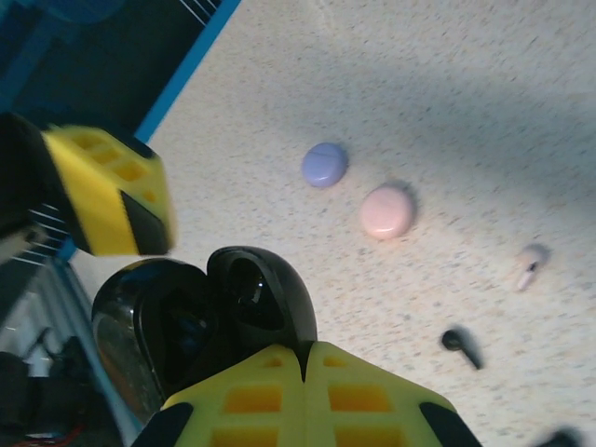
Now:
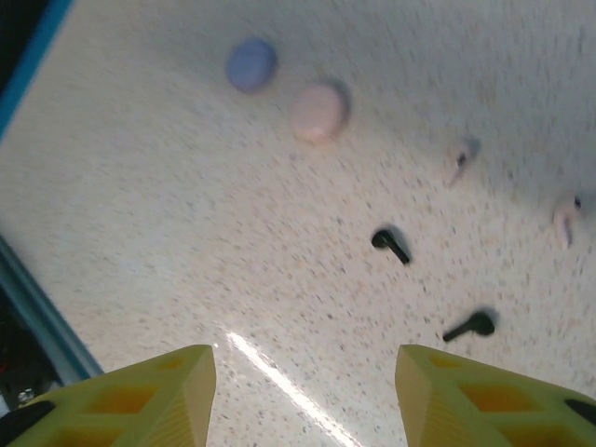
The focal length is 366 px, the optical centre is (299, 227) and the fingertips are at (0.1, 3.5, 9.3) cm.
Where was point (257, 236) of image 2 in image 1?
[324, 324]
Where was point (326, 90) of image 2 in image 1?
[395, 192]
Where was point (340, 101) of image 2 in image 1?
[408, 203]
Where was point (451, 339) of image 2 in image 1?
out of view
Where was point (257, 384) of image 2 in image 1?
out of view
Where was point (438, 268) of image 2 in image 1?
[512, 377]
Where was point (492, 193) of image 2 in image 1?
[567, 302]
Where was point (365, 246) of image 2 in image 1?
[434, 345]
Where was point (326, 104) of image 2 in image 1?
[395, 205]
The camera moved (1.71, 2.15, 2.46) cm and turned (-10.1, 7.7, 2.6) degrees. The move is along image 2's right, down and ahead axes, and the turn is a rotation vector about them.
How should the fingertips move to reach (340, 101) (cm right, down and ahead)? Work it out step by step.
Match in image 1: (408, 203)
Lens distortion: small
Corrected for the turn = (408, 203) rotated by (10.1, -7.7, -2.6) degrees = (356, 135)
Shift in y = 135 - 101 = 34 px
Pixels from centre = 135 - 227 = -92 px
Depth = (focal length · move down - pixels from centre · move ahead) / shift = (366 · 2.15 - (-92) · 2.46) / 34 = (786.9 - (-226.32)) / 34 = 1013.22 / 34 = 29.8 cm
Right of the camera = (x - centre x) · depth / focal length = (340 - 299) · 29.8 / 366 = 3.3 cm
Down from the camera = (y - centre y) · depth / focal length = (101 - 227) · 29.8 / 366 = -10.3 cm
Offset = (right, down, depth) - fingertips = (3.3, -10.3, 29.8) - (0.1, 3.5, 9.3) = (3.2, -13.8, 20.5) cm
Is that point where the fingertips would close? no
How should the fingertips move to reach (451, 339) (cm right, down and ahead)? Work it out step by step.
Match in image 1: out of view, so can't triangulate
Depth by eye ≈ 23.7 cm
Right of the camera = (x - centre x) · depth / focal length = (451 - 299) · 23.7 / 366 = 9.8 cm
Down from the camera = (y - centre y) · depth / focal length = (339 - 227) · 23.7 / 366 = 7.3 cm
Offset = (right, down, depth) - fingertips = (9.8, 7.3, 23.7) - (0.1, 3.5, 9.3) = (9.7, 3.8, 14.4) cm
Is that point where the fingertips would close? no
